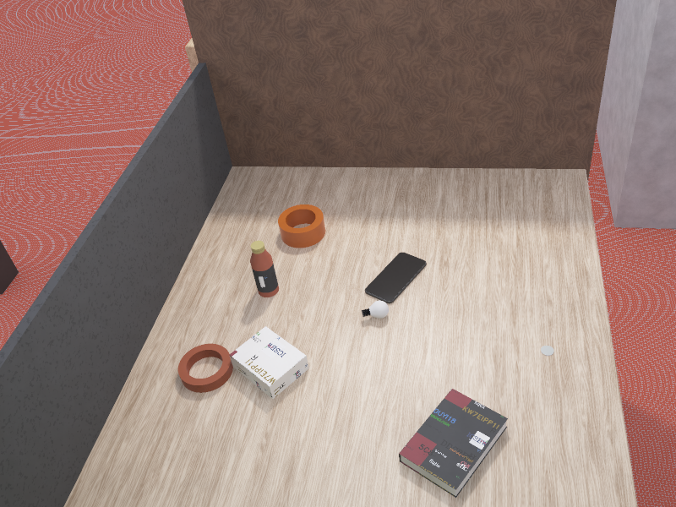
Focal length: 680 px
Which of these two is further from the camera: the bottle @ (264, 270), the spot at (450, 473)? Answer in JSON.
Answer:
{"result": "bottle @ (264, 270)"}
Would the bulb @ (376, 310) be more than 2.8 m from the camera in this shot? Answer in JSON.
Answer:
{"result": false}
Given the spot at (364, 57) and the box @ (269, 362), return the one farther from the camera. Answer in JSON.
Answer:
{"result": "spot at (364, 57)"}
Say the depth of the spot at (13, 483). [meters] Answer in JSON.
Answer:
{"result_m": 1.09}
